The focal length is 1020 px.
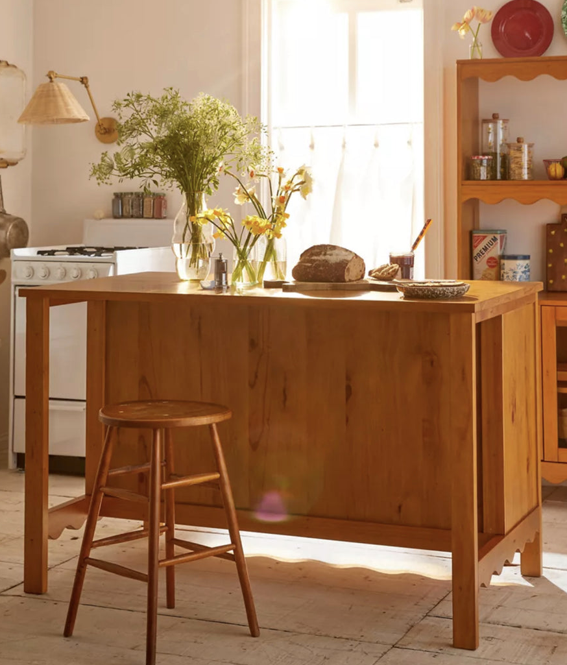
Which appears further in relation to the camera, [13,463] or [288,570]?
[13,463]

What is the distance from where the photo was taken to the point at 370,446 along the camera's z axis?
3.12 metres

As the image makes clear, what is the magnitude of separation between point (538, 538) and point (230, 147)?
1.62m

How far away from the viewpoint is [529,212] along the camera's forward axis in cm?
468

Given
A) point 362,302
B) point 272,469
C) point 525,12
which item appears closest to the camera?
point 362,302

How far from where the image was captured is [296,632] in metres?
2.80

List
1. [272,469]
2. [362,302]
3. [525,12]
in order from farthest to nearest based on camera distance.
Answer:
[525,12] > [272,469] > [362,302]

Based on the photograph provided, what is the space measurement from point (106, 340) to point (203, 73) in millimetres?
2167

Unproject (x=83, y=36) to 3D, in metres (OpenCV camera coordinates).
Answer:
(-1.04, -1.54, 5.35)

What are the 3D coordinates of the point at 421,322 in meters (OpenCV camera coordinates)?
(0.41, -0.03, 3.00)

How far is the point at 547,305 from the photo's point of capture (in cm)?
423

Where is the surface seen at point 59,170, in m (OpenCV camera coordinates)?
(-1.19, -0.86, 5.45)

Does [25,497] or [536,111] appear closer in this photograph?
[25,497]

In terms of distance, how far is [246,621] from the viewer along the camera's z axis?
2.88 m

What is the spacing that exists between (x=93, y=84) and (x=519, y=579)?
11.2ft

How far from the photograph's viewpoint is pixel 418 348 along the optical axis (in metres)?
3.02

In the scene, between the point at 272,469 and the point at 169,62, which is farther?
the point at 169,62

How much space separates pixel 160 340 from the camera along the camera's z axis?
3.35 metres

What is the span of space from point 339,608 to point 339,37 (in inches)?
117

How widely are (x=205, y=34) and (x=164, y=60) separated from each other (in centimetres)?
26

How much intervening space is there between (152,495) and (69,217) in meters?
3.17

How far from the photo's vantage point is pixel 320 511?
319cm

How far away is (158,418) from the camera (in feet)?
8.58
